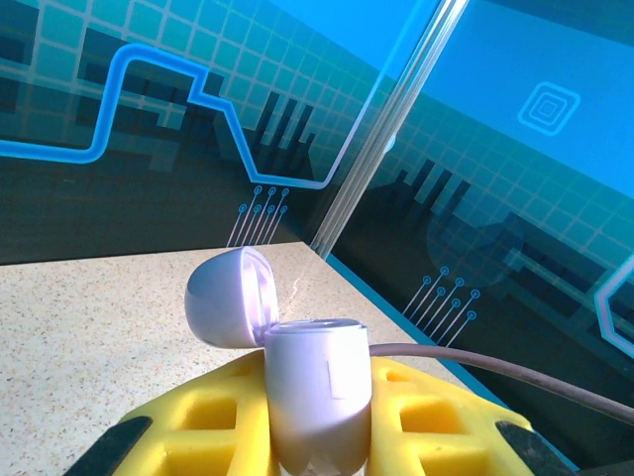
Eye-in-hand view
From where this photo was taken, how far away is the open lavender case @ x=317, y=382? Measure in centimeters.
The depth is 6.5 cm.
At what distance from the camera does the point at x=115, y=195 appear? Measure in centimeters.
It's roughly 51.0 cm from the lens.
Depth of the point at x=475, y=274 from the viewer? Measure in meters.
Close to 0.743 m.
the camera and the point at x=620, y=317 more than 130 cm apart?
no
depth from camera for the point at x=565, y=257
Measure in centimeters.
I'd estimate 65.2 cm.
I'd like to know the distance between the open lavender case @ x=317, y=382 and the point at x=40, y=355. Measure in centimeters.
Somewhere around 43.3 cm.
